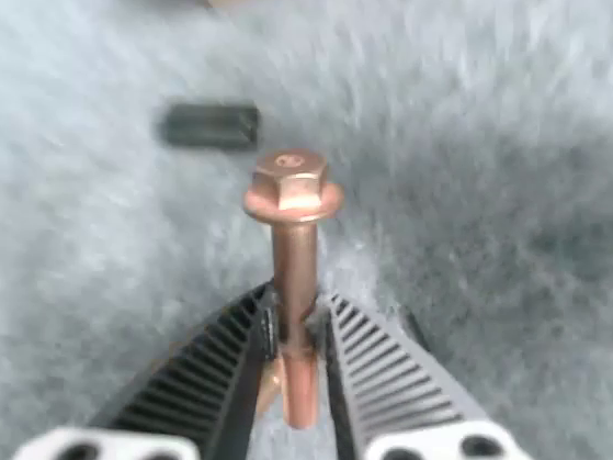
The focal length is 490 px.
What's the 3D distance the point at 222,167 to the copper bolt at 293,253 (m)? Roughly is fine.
About 0.09 meters.
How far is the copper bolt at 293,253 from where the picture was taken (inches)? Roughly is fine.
About 4 inches.
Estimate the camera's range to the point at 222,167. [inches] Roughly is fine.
About 8 inches.
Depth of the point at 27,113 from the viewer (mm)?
About 211 millimeters.
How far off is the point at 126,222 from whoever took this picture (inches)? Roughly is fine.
About 8 inches.
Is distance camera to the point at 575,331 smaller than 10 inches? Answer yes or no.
Yes.
